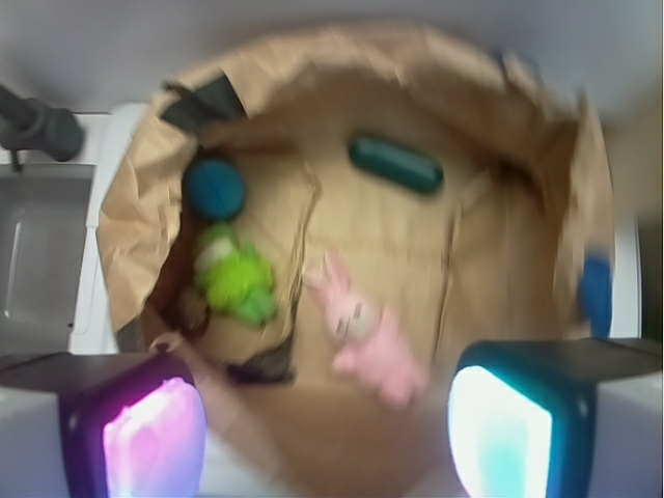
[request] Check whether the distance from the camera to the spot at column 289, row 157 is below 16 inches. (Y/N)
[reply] Y
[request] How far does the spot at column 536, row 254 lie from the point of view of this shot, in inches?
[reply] 9.3
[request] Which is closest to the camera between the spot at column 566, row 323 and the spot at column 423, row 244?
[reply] spot at column 566, row 323
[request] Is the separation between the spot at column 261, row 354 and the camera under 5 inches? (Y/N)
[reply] N
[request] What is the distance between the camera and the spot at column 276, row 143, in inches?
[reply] 10.2
